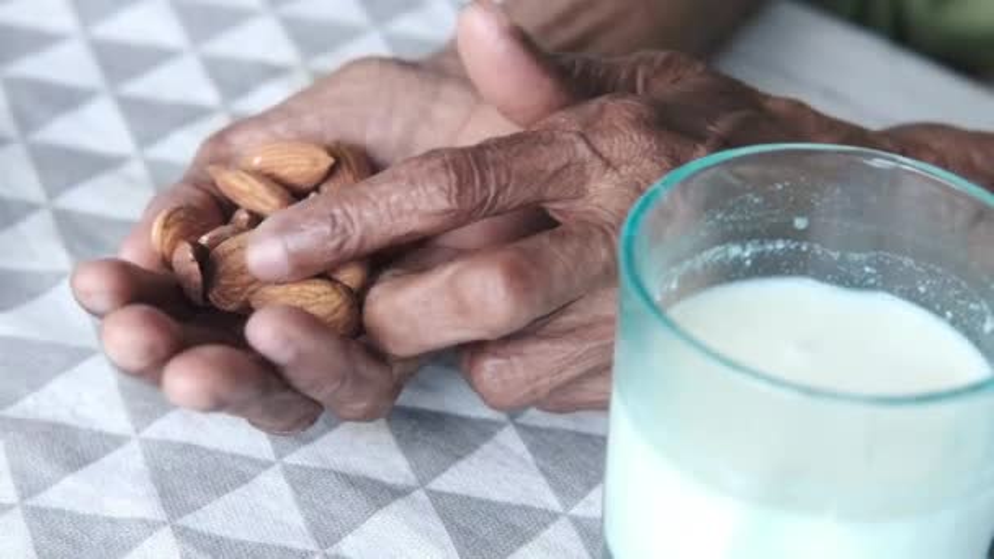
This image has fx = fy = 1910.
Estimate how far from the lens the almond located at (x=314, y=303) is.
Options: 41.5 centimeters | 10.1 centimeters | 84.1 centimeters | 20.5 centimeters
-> 41.5 centimeters
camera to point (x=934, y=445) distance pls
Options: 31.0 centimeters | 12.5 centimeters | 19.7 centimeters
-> 31.0 centimeters
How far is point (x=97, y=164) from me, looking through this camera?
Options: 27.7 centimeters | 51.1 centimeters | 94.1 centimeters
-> 51.1 centimeters
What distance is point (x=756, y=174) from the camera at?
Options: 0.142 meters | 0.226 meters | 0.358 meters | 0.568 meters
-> 0.358 meters
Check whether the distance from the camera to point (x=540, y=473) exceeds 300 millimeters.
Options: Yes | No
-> Yes
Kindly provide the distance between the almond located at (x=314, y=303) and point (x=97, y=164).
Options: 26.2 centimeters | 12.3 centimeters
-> 12.3 centimeters
